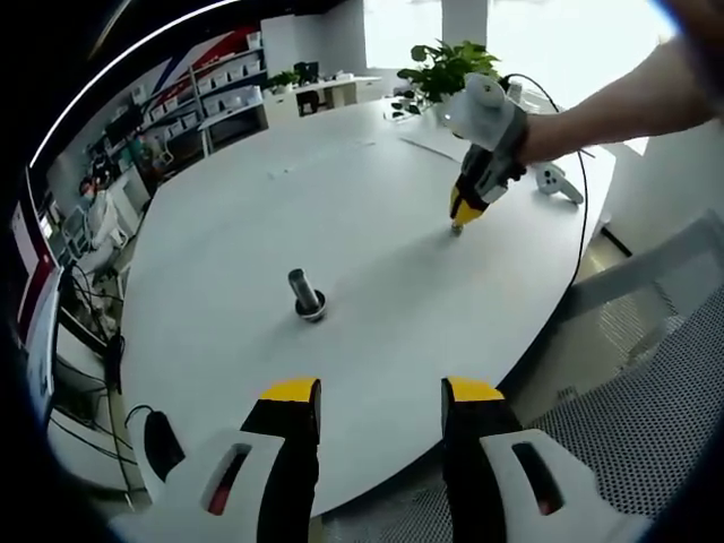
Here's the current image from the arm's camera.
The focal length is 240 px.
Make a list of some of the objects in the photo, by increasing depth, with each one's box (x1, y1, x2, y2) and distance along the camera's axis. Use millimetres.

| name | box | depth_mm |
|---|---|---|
| metal cylinder | [288, 268, 320, 313] | 242 |
| white desk | [122, 101, 584, 515] | 341 |
| white game controller | [533, 163, 584, 205] | 409 |
| green potted plant | [268, 70, 300, 94] | 2253 |

